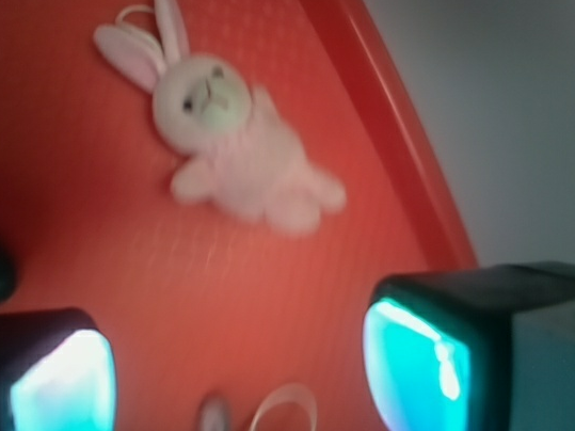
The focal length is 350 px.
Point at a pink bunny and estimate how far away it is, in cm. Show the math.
Position in the image: (249, 165)
Opposite edges: (118, 16), (292, 234)
Size in pixels = √((292 - 118)² + (234 - 16)²) = 279 px
Physical size ≈ 10.8 cm
Distance from the camera = focal length × physical size / size in pixels = 350 × 10.8 / 279 = 13.5 cm
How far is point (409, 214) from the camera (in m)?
0.174
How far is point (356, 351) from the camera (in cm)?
17.4
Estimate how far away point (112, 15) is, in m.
0.135
